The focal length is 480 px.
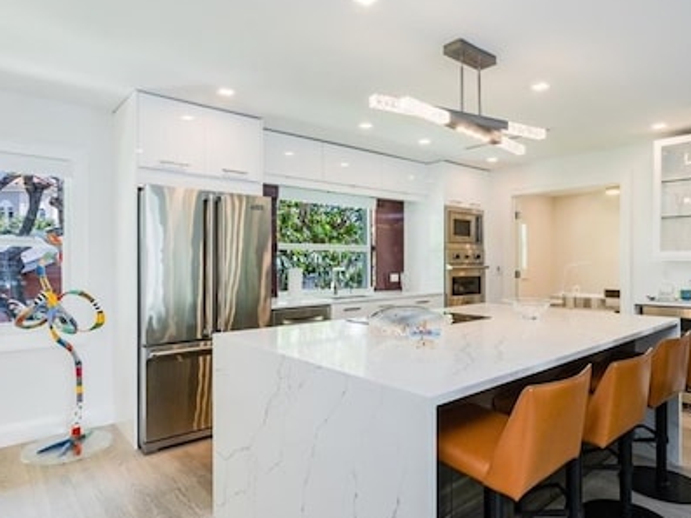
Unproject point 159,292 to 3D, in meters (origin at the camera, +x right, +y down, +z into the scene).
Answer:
(-1.29, 0.24, 3.38)

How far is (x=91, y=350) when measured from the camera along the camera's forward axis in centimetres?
384

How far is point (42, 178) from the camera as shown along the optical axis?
376cm

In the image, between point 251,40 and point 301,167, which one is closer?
point 251,40

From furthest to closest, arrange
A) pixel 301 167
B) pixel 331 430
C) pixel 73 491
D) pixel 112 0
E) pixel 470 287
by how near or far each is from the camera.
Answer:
pixel 470 287, pixel 301 167, pixel 73 491, pixel 112 0, pixel 331 430

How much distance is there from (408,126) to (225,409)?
2.86 meters

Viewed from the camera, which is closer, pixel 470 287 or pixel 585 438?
pixel 585 438

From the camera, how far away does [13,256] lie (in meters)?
3.65

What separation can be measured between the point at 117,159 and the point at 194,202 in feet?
2.74

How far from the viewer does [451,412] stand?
1869 mm

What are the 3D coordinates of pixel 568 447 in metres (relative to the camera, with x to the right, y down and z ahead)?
(0.77, 0.65, 1.58)

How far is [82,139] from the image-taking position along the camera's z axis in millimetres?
3827

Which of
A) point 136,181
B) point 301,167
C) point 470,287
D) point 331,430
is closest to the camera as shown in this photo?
point 331,430

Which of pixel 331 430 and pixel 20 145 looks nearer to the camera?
pixel 331 430

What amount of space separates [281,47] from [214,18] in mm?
406

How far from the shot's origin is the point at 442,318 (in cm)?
258

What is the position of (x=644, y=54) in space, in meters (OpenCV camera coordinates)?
(1.74, -1.18, 2.71)

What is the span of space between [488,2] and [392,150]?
2825 millimetres

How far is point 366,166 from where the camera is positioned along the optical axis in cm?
497

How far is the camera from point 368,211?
5.45m

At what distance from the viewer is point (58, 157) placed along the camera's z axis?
12.2 feet

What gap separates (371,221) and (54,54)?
10.9 feet

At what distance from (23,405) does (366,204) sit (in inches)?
142
